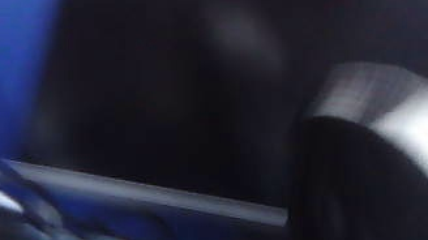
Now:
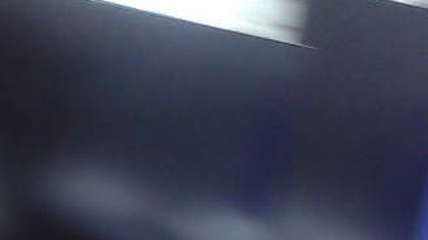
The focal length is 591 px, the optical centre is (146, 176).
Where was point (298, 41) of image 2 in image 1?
out of view
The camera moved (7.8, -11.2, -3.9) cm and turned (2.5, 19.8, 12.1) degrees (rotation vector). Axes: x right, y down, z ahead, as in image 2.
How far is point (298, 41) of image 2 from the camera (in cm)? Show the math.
Match in image 1: out of view, so can't triangulate
Depth by eye: about 72.2 cm
